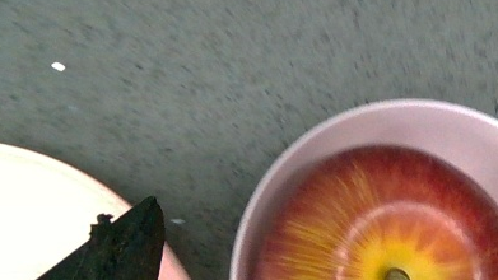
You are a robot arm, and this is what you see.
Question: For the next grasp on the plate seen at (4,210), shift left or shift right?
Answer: Left.

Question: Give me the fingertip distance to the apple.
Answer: 3.4 centimeters.

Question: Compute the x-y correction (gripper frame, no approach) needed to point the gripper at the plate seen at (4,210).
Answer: 12.8 centimeters to the left, 5.4 centimeters down.

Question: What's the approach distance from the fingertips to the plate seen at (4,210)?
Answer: 6.8 centimeters.

